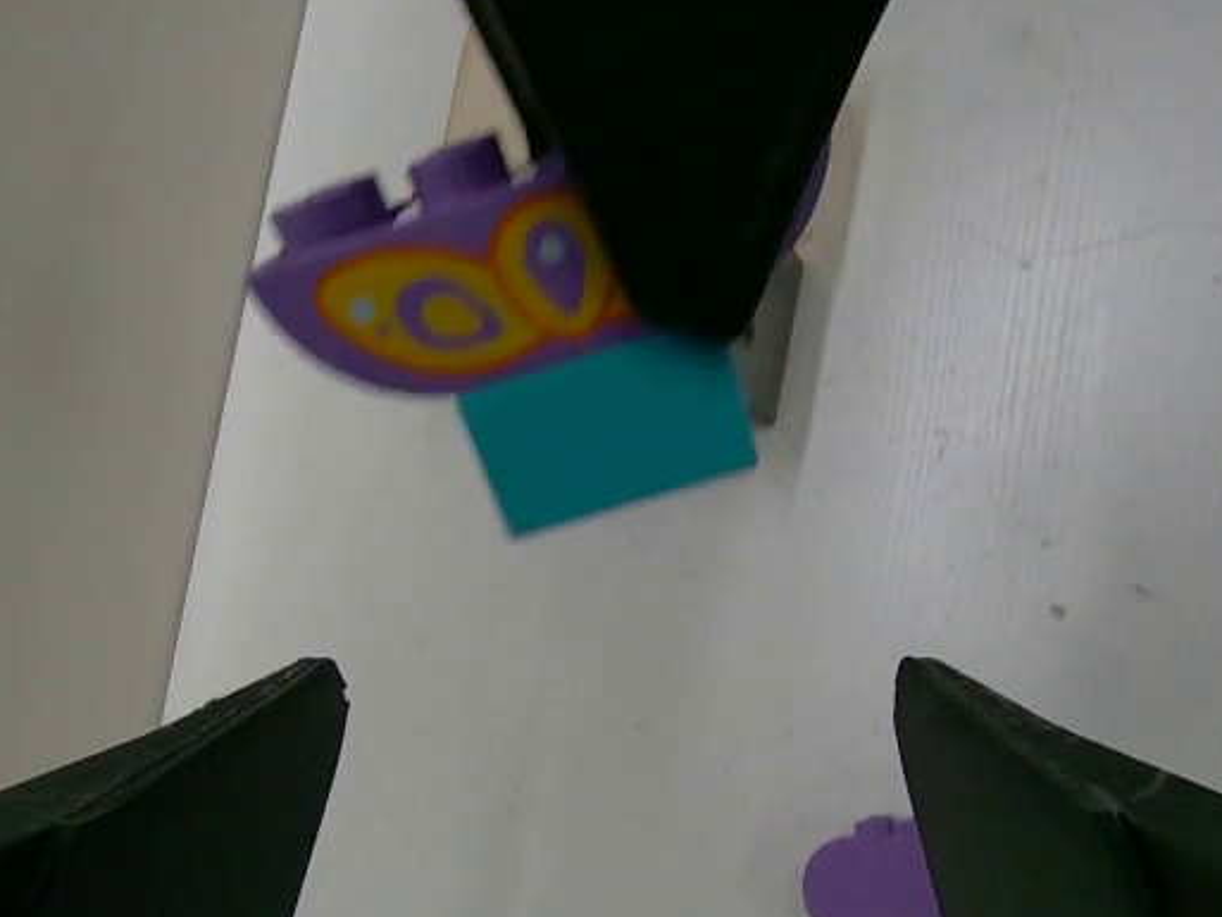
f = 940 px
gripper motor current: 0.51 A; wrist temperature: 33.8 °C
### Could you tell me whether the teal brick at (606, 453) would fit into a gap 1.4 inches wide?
yes

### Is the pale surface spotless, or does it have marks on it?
It has some marks and specks.

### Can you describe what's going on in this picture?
A camera looks down past dark gripper parts at a pale, slightly marked surface. Near the top is a purple toy block with a yellow and orange butterfly-wing pattern, with a teal block right below it. Another purple piece is partly visible at the bottom edge.

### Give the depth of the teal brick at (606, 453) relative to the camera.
4.4 inches

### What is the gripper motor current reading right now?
0.51 A

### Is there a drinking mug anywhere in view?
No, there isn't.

